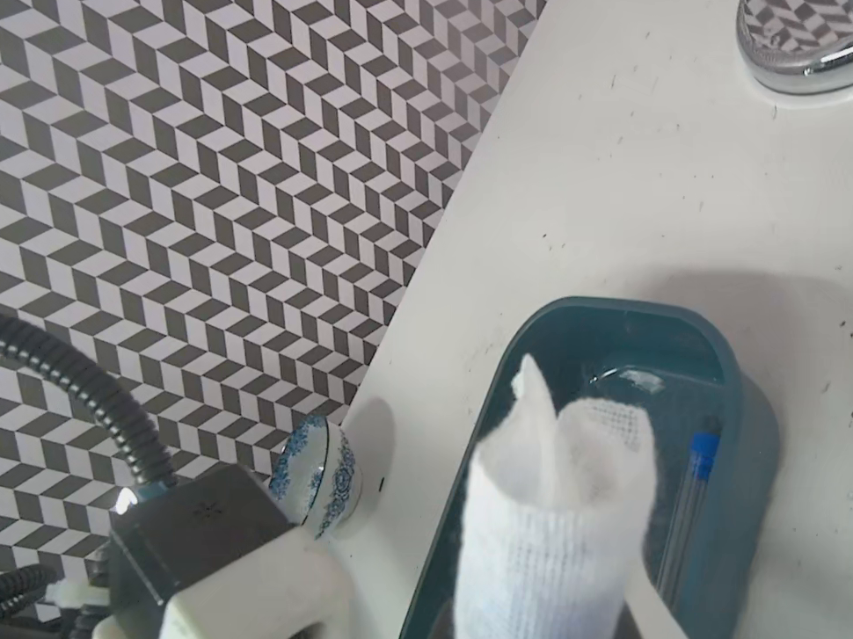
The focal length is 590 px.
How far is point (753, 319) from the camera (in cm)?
31.5
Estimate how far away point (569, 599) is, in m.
0.065
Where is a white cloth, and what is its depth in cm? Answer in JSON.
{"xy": [569, 533], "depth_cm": 6.4}
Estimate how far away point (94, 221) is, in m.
0.522
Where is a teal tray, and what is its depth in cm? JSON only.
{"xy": [645, 353], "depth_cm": 34.3}
